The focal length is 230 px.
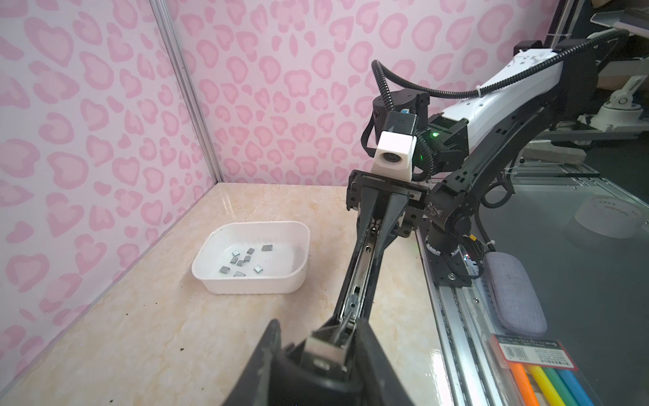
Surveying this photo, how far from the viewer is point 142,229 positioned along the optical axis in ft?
2.094

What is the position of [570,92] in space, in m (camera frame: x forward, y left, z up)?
(0.336, -0.378, 0.152)

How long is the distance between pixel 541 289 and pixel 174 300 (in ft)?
2.425

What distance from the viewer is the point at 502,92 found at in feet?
1.093

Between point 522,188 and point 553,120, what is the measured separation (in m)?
0.415

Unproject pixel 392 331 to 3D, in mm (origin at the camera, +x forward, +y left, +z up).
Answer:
(400, -135, -213)

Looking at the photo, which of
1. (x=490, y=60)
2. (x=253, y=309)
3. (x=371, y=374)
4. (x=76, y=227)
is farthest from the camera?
(x=490, y=60)

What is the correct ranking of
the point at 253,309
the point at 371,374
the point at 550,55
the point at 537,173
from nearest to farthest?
the point at 371,374 < the point at 550,55 < the point at 253,309 < the point at 537,173

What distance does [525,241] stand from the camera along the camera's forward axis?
53.1 cm

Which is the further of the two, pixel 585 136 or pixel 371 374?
pixel 585 136

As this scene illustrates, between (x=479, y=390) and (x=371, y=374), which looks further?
(x=479, y=390)

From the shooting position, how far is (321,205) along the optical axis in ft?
2.365

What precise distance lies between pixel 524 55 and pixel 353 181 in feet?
1.074

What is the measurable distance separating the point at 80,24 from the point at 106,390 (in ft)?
2.232

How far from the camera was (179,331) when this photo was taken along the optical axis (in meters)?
0.433

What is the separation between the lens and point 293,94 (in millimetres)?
734

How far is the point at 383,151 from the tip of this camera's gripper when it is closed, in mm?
179

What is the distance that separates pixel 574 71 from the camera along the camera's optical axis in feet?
1.053

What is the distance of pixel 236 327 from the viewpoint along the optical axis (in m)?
0.430

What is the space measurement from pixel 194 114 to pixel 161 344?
0.667m

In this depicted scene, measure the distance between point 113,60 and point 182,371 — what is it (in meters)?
0.674

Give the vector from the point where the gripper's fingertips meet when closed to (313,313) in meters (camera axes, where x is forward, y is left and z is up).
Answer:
(0.345, 0.005, -0.150)

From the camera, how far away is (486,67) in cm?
60.9

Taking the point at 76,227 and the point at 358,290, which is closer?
the point at 358,290

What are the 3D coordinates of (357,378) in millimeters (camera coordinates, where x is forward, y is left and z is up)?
(67, -12, -48)

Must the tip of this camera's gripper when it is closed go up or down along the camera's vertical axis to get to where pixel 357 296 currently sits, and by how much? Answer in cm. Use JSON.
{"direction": "down", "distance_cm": 3.2}

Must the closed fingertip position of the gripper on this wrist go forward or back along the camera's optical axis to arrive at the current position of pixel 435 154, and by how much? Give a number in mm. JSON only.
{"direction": "forward", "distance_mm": 236}
